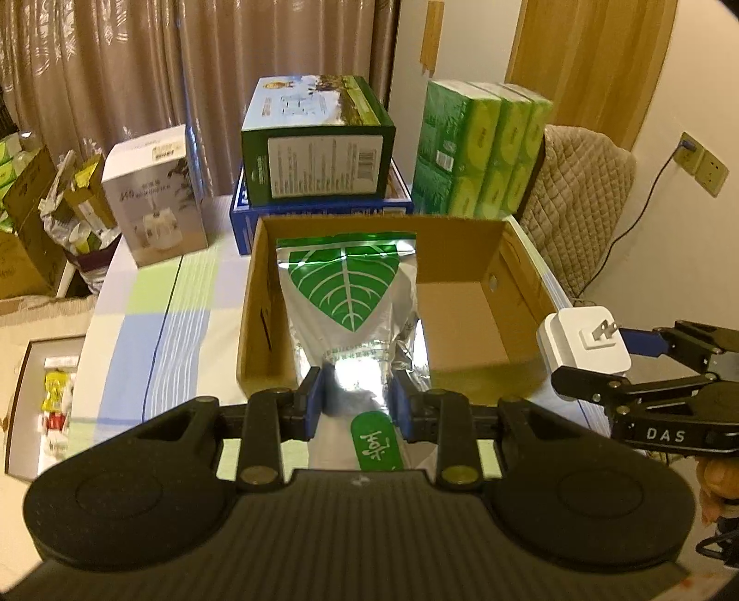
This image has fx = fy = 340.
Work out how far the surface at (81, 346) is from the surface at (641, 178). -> 148.4 cm
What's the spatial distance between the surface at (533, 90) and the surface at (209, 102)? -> 122.5 cm
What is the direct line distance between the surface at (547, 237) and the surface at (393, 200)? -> 50.5 cm
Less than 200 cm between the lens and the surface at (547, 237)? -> yes
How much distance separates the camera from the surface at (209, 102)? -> 117.6 cm
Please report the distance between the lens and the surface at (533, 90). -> 55.9 cm
